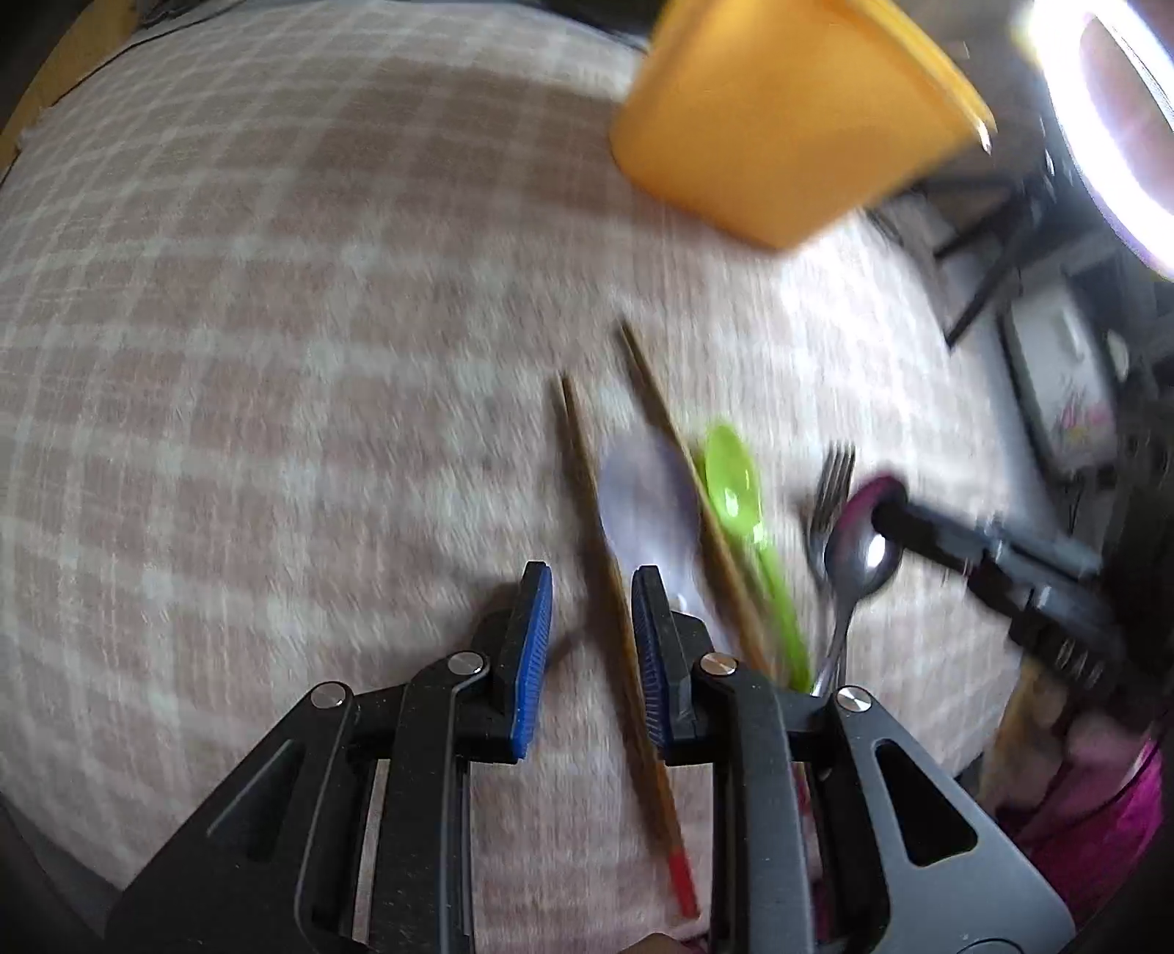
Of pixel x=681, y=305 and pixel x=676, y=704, pixel x=676, y=704 is higher.
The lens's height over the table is 12.8 centimeters.
